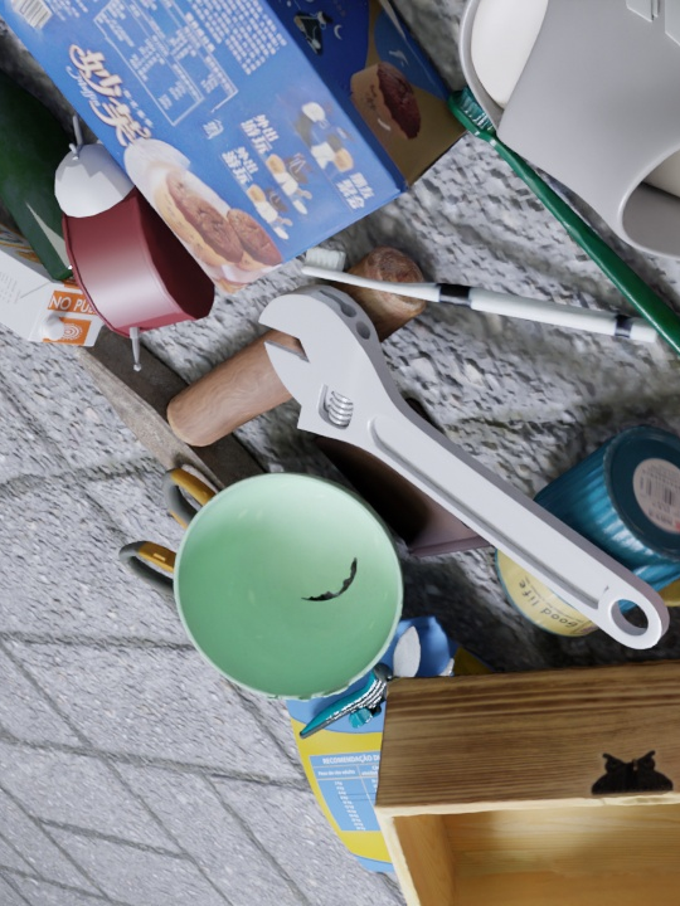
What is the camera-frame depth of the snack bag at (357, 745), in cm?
84.3
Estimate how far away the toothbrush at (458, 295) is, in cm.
58.2
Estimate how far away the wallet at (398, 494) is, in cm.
74.1
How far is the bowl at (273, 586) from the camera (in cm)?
76.7
